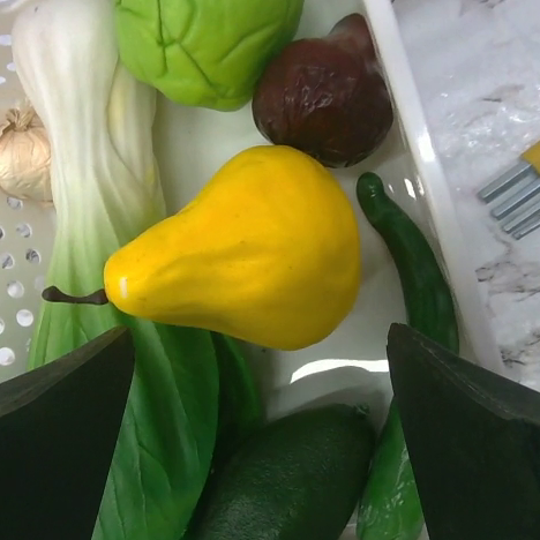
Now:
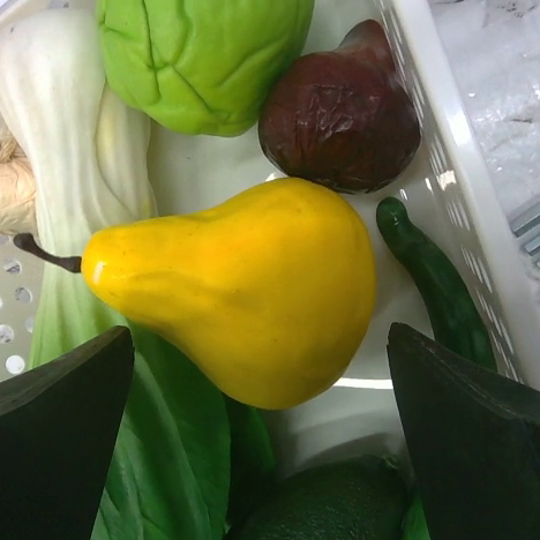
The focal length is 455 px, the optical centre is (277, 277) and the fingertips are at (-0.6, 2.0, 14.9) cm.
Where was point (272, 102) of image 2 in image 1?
[265, 80]
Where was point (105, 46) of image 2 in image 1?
[120, 24]
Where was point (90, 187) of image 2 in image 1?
[101, 154]
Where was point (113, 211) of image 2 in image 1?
[121, 177]
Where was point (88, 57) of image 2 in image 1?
[103, 35]
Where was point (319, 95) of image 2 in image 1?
[304, 74]
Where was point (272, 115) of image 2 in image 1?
[265, 92]
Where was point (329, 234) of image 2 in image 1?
[317, 211]
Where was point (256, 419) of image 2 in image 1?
[241, 368]
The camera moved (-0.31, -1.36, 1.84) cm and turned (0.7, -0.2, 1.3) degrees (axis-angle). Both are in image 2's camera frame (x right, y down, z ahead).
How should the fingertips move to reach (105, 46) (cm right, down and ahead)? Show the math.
Same point in image 1: (120, 24)
Lens distortion: small
Corrected for the turn = (120, 24) rotated by (-0.7, 0.2, -1.3) degrees = (117, 35)
Disparity in x = 117 - 105 = 12 px
Pixels from centre = 117 - 277 = -160 px
Depth = (focal length · move right - pixels from centre · move ahead) / disparity = (455 · (-0.31) - (-160) · 1.84) / 12 = (-141.05 - (-294.4)) / 12 = 153.35 / 12 = 12.8 cm
Right of the camera = (x - centre x) · depth / focal length = (105 - 277) · 12.8 / 455 = -4.8 cm
Down from the camera = (y - centre y) · depth / focal length = (46 - 277) · 12.8 / 455 = -6.5 cm
Offset = (right, down, depth) - fingertips = (-4.8, -6.5, 12.8) - (-0.6, 2.0, 14.9) = (-4.2, -8.5, -2.1) cm
Is that point where the fingertips would close? no
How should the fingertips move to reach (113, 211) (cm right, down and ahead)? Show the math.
Same point in image 1: (121, 177)
Lens distortion: small
Corrected for the turn = (121, 177) rotated by (-0.7, 0.2, -1.3) degrees = (121, 186)
Disparity in y = 186 - 211 = -25 px
Pixels from centre = 186 - 277 = -91 px
Depth = (focal length · move down - pixels from centre · move ahead) / disparity = (455 · (-1.36) - (-91) · 1.84) / (-25) = (-618.8 - (-167.44)) / (-25) = -451.36 / (-25) = 18.1 cm
Right of the camera = (x - centre x) · depth / focal length = (113 - 277) · 18.1 / 455 = -6.5 cm
Down from the camera = (y - centre y) · depth / focal length = (211 - 277) · 18.1 / 455 = -2.6 cm
Offset = (right, down, depth) - fingertips = (-6.5, -2.6, 18.1) - (-0.6, 2.0, 14.9) = (-5.9, -4.6, 3.2) cm
Is that point where the fingertips would close? no
